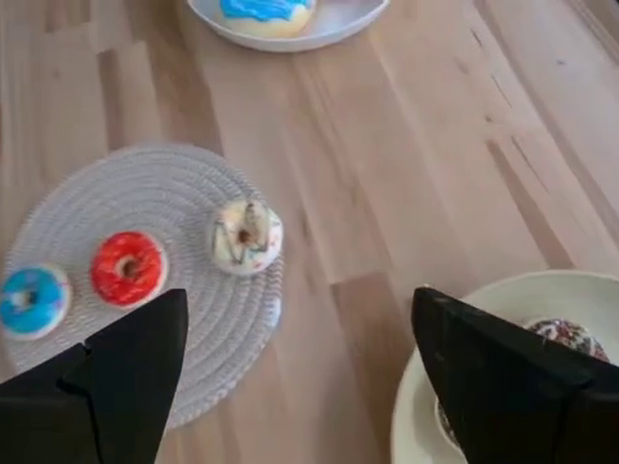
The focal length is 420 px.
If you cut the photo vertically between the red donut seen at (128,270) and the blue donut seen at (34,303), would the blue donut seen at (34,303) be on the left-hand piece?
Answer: Yes.
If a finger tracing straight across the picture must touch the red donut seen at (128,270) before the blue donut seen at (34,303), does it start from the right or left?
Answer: Right.
